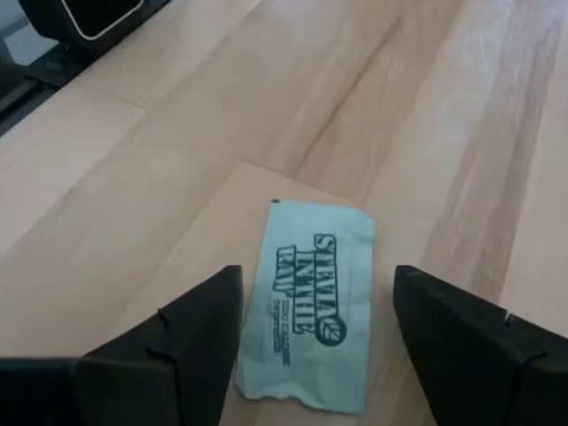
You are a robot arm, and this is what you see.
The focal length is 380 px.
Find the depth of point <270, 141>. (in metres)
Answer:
The distance from the camera to point <270, 141> is 0.143 m.
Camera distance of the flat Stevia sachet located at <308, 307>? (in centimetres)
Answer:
From where the picture was taken, the flat Stevia sachet located at <308, 307> is about 10.8 cm away.
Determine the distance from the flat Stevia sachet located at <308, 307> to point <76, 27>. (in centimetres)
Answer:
Point <76, 27> lies at a distance from the flat Stevia sachet located at <308, 307> of about 14.8 cm.
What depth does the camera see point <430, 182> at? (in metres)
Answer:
Point <430, 182> appears at a camera distance of 0.132 m.
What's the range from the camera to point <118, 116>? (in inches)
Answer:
Along the camera's viewing axis, point <118, 116> is 6.0 in out.
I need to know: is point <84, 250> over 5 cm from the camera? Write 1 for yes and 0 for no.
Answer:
1
